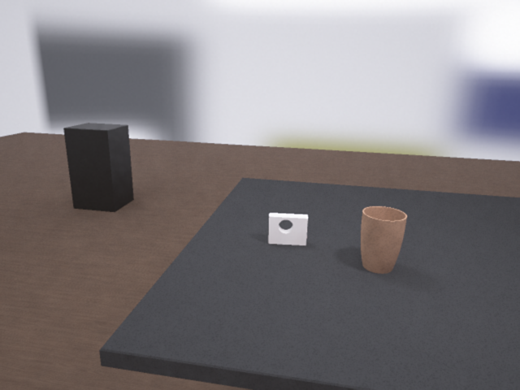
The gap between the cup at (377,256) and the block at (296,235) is 4.8 inches.
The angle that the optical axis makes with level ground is 18°.
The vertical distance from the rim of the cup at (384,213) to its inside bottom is 4.3 inches.
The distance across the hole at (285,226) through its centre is 1.3 inches.
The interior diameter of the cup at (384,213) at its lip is 3.0 inches.
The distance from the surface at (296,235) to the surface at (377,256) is 7.4 inches.
